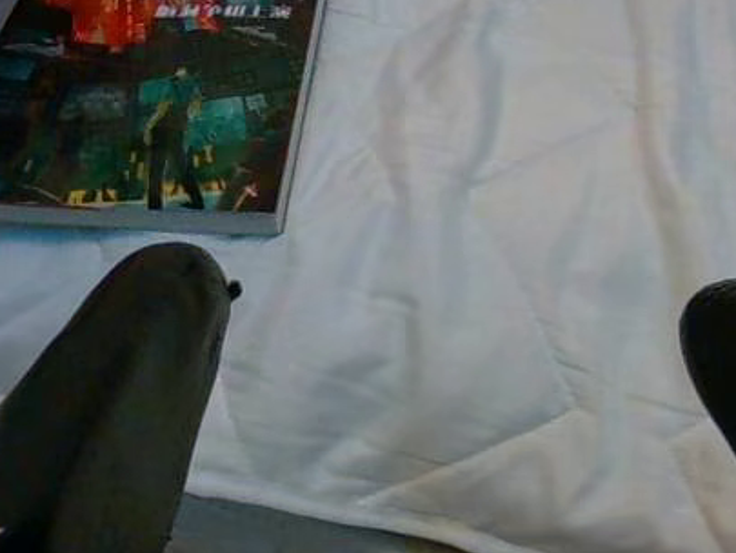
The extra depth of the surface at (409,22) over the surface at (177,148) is 5.4 centimeters.
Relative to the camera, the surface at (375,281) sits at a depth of 27.8 centimeters.
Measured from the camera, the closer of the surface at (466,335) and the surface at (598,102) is the surface at (466,335).
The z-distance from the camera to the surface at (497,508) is 26.4 centimeters.
